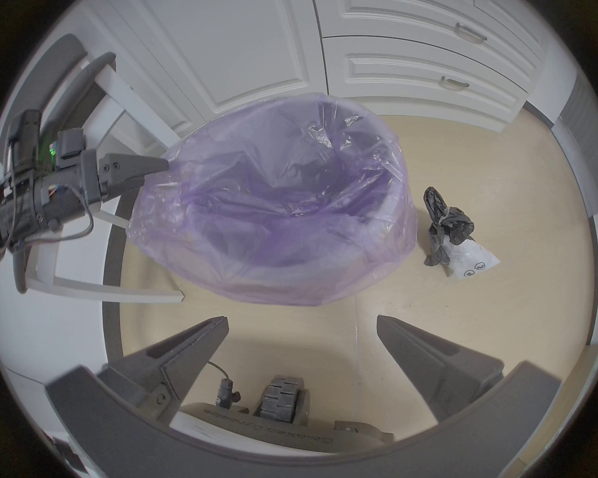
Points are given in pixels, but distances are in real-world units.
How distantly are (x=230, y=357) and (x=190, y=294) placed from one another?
0.212 meters

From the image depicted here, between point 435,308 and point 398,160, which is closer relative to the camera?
point 398,160

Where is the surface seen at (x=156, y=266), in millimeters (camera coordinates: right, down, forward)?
(-517, 96, 463)

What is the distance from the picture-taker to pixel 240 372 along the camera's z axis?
1.040 ft

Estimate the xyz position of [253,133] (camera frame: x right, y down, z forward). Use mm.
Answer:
(-56, -132, 176)

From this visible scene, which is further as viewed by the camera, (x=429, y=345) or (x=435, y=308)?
(x=435, y=308)

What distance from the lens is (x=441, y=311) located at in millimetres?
263

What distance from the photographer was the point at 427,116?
381 millimetres

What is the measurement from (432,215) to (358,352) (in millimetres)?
311

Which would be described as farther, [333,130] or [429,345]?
[333,130]

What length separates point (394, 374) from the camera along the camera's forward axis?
0.251m

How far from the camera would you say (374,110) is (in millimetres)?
404

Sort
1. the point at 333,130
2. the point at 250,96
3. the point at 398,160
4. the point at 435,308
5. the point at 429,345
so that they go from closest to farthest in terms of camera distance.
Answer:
the point at 429,345 → the point at 398,160 → the point at 333,130 → the point at 435,308 → the point at 250,96

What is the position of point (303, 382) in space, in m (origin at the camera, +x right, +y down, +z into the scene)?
(0.011, 0.316, 0.285)

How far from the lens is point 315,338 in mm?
310

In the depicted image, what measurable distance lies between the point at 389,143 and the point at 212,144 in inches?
7.55

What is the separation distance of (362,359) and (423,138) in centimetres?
62.6

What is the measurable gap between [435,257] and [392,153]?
0.906ft

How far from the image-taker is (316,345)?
1.004 feet

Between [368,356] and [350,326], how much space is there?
0.259ft

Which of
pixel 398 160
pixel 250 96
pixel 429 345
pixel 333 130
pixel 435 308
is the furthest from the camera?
pixel 250 96

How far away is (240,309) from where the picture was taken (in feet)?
1.181

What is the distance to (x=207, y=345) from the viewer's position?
0.065 m
